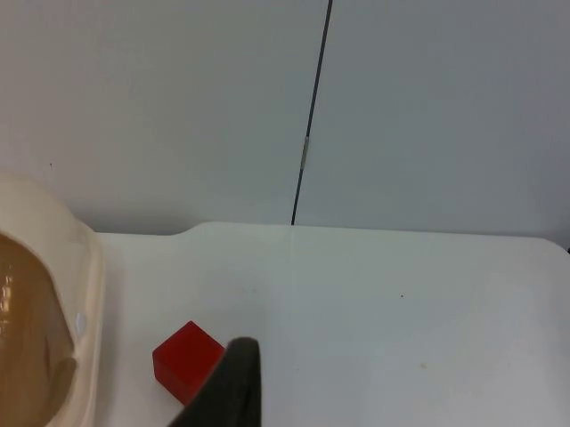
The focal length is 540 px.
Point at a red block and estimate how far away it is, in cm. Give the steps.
Pixel: (184, 359)
Edges: (163, 386), (206, 333)
Span in pixels = sqrt((206 - 163)^2 + (386 - 333)^2) = 68 px
Physical span: about 6.4 cm
Distance = focal length * physical span / span in pixels = 540 * 6.4 / 68 = 50.8 cm
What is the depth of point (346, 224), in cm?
71.6
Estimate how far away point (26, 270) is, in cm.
34.4
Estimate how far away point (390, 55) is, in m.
0.534
